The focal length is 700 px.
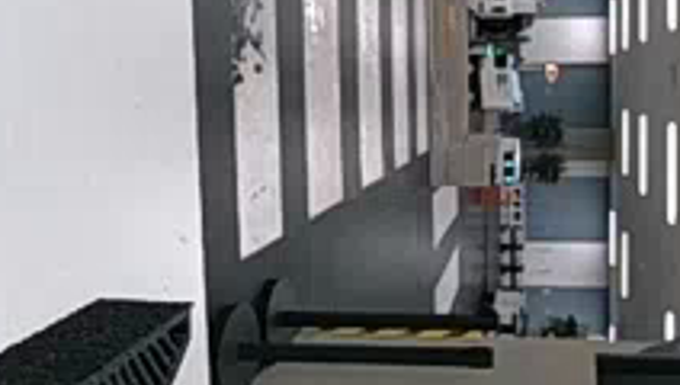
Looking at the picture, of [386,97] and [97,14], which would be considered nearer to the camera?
[97,14]

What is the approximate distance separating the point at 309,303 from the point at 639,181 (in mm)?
6123

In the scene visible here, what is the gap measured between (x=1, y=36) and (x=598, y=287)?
9662mm

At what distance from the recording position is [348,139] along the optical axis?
3842mm

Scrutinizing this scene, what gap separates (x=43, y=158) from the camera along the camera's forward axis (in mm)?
449

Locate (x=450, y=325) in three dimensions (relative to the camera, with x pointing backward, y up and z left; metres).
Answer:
(-2.640, -0.499, -0.422)

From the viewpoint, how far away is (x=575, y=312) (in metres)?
9.330

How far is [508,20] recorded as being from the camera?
27.280 ft

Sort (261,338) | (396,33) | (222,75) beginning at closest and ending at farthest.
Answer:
(222,75) → (261,338) → (396,33)

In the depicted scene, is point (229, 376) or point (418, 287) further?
point (418, 287)

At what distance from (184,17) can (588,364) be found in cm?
242.1

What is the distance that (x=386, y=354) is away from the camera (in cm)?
230.4

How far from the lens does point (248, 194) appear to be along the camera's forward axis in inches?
102.83

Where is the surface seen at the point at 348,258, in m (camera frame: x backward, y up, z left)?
(-3.899, -0.355, -0.057)

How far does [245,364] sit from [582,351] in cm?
132.1

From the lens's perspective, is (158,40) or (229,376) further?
(229,376)

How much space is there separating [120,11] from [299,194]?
2.628m

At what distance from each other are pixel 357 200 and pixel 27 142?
3646 mm

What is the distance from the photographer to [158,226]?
574mm

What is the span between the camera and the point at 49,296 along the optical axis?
1.512 ft

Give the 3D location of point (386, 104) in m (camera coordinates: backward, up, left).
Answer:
(-4.768, 0.609, -0.328)

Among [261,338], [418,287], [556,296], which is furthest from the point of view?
[556,296]

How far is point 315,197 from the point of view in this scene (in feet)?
10.956
